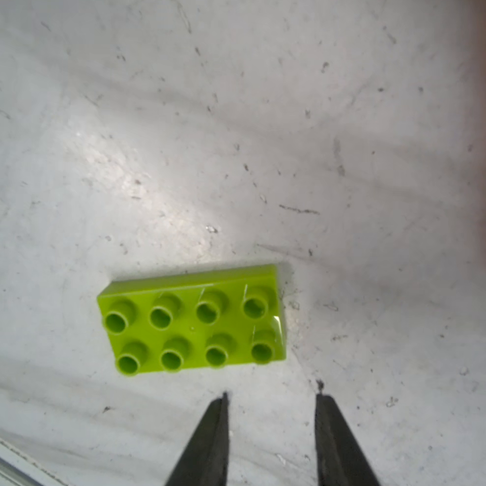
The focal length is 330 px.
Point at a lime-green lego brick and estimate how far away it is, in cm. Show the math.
Location: (183, 322)
Edges: (106, 332), (280, 312)
Size in the image = sqrt((280 - 106)**2 + (332 - 312)**2) = 175 px
Real size ~ 6.0 cm
Depth = focal length * real size / size in the image = 330 * 6.0 / 175 = 11.3 cm
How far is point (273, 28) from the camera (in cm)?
9.7
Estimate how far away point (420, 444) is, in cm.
13.7
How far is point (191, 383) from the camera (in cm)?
13.5
